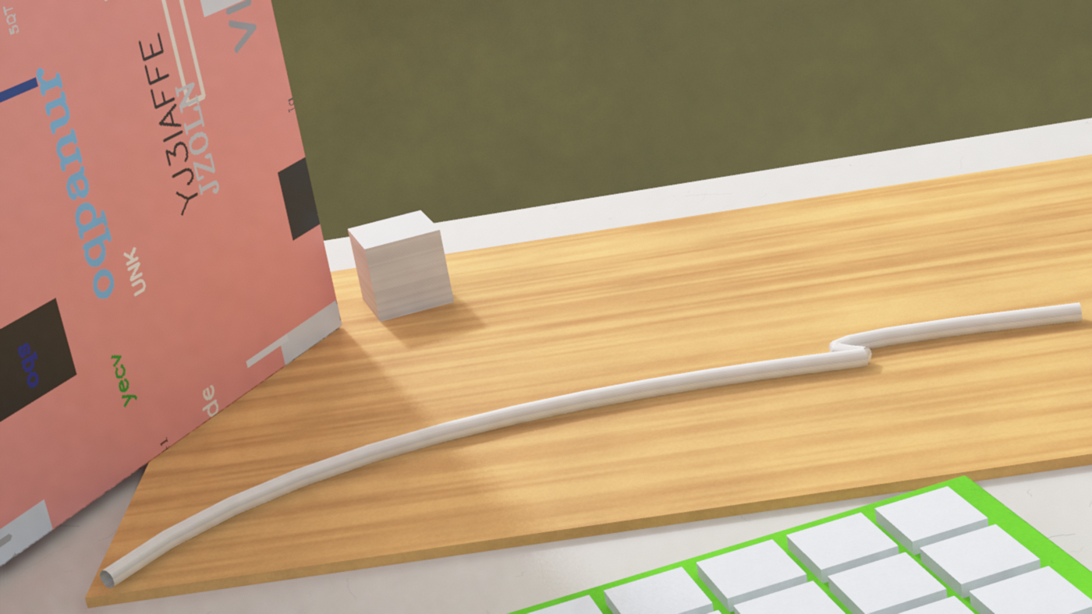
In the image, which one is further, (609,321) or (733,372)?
(609,321)

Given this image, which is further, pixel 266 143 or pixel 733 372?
pixel 266 143

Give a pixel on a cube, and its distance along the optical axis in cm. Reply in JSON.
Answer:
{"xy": [401, 265], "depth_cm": 56.2}

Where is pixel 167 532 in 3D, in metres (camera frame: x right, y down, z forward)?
(-0.088, 0.052, 0.445)

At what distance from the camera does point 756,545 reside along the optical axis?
0.37 m

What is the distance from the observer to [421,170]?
3.305ft

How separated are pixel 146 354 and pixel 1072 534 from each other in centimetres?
23.6

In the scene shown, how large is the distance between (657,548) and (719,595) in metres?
0.05

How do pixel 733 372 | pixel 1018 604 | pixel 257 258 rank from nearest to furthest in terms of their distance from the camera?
pixel 1018 604 < pixel 733 372 < pixel 257 258

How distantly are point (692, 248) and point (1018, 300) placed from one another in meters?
0.11

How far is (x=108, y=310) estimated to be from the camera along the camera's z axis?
0.48 meters

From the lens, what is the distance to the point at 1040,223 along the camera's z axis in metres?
0.55

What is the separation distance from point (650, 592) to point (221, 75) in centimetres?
21.9

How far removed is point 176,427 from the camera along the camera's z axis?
1.653 ft

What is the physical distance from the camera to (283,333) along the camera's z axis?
21.33 inches

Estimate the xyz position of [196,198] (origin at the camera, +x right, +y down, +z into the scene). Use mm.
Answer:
(-92, -29, 507)

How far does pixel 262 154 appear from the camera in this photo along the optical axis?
20.89 inches

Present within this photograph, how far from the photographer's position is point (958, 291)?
513 mm
